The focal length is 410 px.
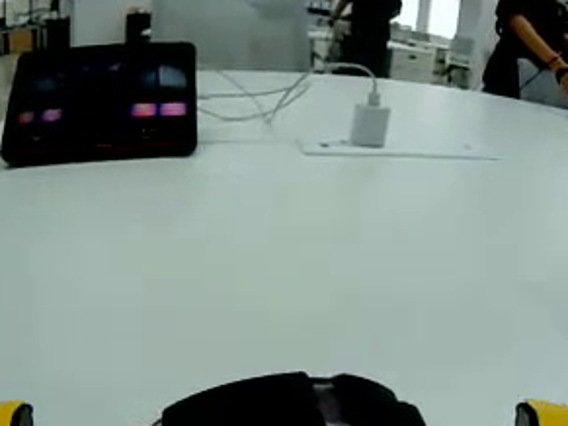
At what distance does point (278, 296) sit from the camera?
0.814 ft

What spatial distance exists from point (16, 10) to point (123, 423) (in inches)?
240.51

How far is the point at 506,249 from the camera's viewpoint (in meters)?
0.320

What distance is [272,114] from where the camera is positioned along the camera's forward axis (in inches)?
24.83

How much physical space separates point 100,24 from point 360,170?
4880 millimetres

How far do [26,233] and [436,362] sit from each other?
0.303m

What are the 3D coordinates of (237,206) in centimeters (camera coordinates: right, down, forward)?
(-4.0, -0.6, 35.0)

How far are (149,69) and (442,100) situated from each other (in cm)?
73.3

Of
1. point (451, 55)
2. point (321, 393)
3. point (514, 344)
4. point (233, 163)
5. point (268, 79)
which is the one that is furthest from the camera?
point (451, 55)

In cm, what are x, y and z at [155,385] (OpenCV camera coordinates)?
(-6.1, 8.1, 17.7)

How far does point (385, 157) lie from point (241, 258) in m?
0.283

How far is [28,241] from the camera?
271 millimetres

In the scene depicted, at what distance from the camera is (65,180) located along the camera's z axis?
370 mm

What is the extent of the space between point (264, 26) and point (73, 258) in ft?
3.188

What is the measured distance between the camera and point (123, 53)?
446 mm

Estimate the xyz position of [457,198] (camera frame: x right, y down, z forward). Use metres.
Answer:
(0.181, -0.016, 0.406)

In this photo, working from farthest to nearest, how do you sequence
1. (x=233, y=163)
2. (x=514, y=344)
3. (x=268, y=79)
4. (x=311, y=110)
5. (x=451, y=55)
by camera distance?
(x=451, y=55)
(x=268, y=79)
(x=311, y=110)
(x=233, y=163)
(x=514, y=344)

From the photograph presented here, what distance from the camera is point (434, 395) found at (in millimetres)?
185

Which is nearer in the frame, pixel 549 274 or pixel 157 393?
pixel 157 393

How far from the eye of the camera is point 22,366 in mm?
171

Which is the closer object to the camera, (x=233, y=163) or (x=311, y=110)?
(x=233, y=163)

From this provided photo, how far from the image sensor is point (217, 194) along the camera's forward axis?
1.205 ft
